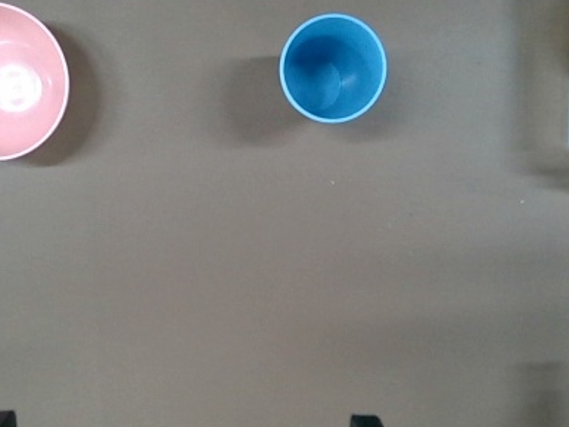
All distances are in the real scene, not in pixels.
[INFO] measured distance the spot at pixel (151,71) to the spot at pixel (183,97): 4.0 cm.
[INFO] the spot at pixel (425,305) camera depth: 58.9 cm.
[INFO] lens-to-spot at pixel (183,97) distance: 54.3 cm.
